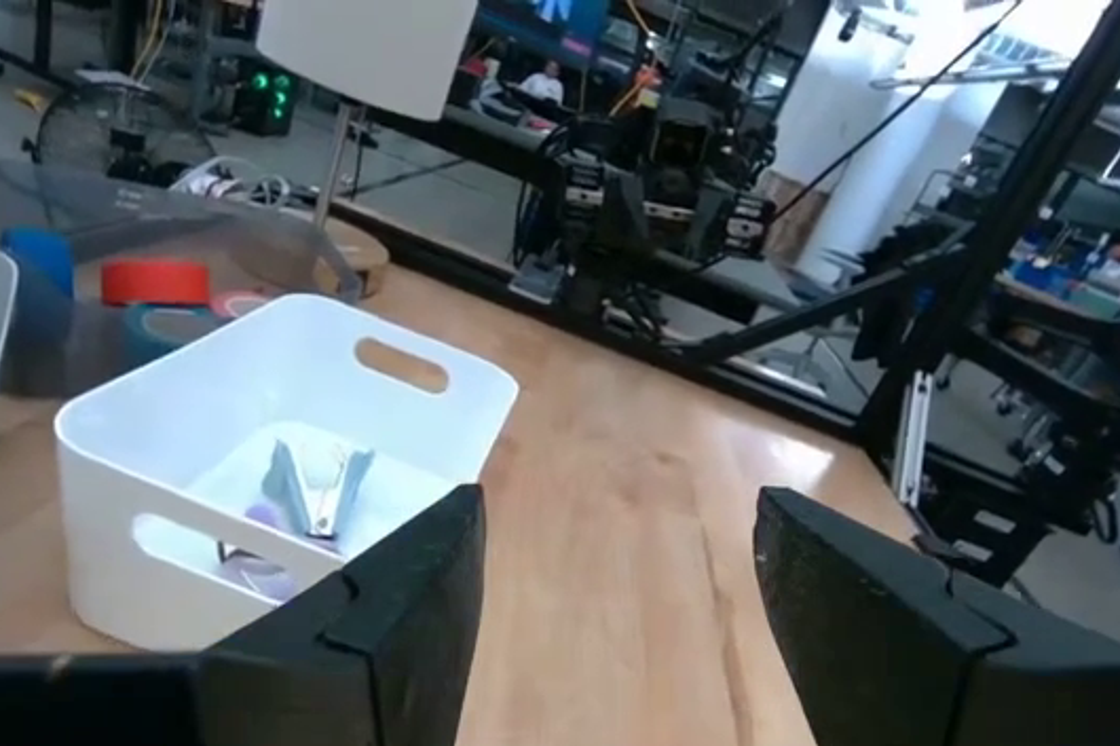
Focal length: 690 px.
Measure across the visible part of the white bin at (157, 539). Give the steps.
Actual size ≈ 21.4 cm
Opposite edges: (67, 559), (476, 355)
Size in the image = √((476 − 67)² + (559 − 355)²) = 457 px
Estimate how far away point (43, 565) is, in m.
0.269
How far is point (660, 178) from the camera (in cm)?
59.3
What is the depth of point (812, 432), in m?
0.758
